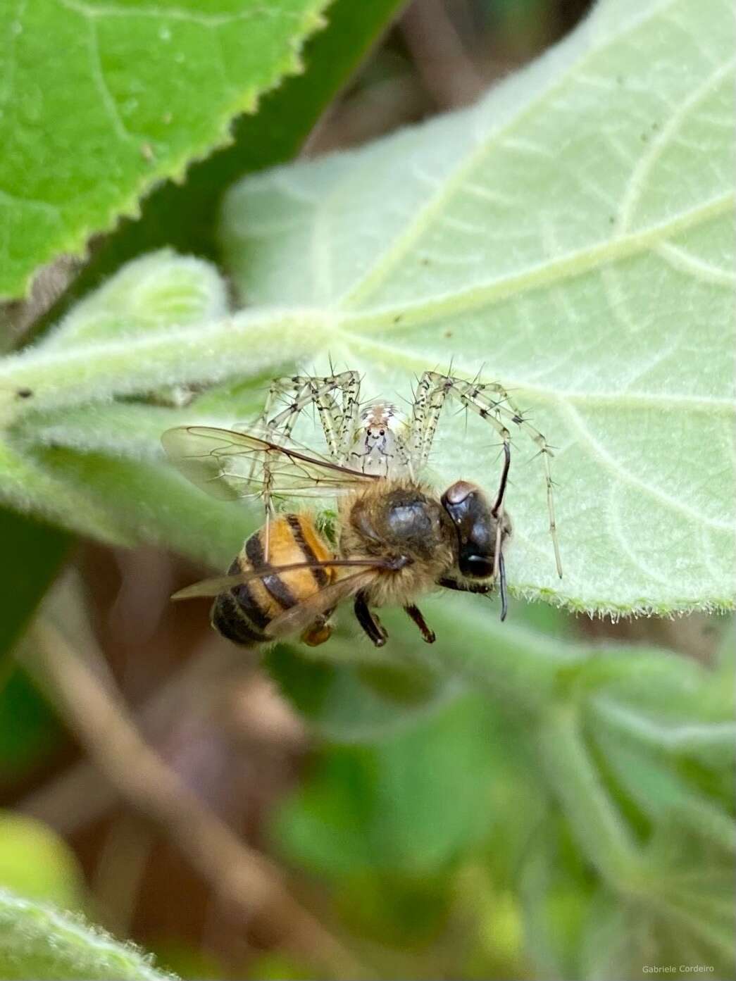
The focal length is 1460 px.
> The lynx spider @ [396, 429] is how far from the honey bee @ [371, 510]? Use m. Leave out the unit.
0.004
